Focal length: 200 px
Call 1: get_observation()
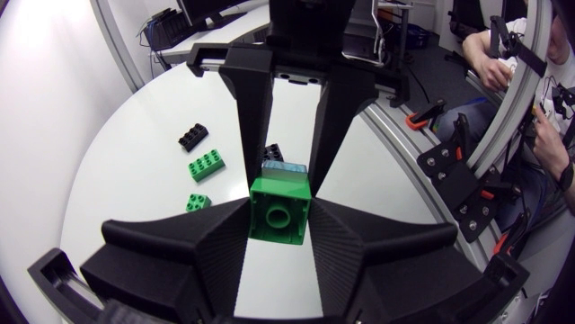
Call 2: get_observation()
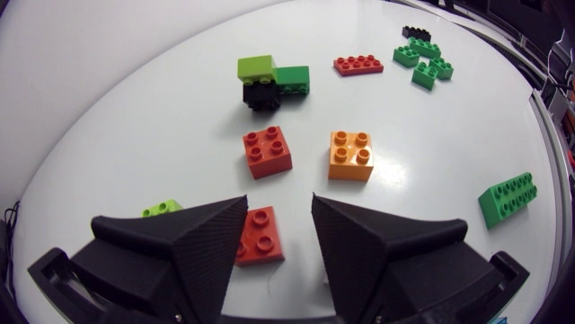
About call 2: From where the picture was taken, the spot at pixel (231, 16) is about 23 in away.
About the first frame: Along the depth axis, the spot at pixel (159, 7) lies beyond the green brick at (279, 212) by 50 in.
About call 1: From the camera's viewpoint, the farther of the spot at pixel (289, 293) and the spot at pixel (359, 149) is the spot at pixel (359, 149).
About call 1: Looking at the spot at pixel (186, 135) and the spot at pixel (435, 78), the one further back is the spot at pixel (435, 78).
